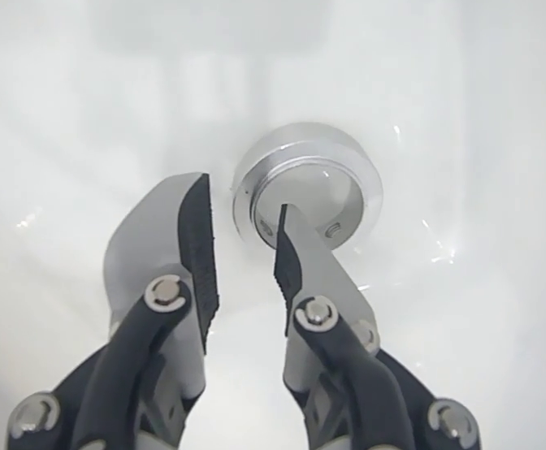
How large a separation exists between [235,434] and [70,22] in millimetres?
229

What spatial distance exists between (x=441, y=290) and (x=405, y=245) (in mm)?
34

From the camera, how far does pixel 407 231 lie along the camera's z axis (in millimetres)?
155

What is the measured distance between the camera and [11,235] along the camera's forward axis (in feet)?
0.469

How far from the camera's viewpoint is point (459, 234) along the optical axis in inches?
6.24

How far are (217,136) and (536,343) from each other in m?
0.191

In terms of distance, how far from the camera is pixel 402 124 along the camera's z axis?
131 mm

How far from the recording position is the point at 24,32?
4.11 inches

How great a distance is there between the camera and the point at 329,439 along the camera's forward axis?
3.07 inches

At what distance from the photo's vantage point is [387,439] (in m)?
0.067

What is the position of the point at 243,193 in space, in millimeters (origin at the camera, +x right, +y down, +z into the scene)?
(-10, -11, 131)

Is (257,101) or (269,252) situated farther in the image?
(269,252)

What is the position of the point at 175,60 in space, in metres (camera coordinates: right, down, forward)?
(-0.029, -0.049, 0.113)

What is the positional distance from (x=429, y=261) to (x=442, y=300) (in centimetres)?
2.6

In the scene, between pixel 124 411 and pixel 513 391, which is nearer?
pixel 124 411

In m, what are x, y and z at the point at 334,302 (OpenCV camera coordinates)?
(0.015, 0.019, 0.099)

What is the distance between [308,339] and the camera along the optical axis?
0.281 ft

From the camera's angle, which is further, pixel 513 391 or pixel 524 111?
pixel 513 391

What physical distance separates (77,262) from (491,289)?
17.9 cm

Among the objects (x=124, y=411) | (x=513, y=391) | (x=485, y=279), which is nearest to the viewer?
(x=124, y=411)

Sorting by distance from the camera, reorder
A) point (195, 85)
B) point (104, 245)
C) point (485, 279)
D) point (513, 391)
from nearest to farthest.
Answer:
1. point (195, 85)
2. point (104, 245)
3. point (485, 279)
4. point (513, 391)

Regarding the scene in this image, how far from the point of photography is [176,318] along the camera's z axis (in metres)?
0.083

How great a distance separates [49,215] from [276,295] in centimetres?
9.7
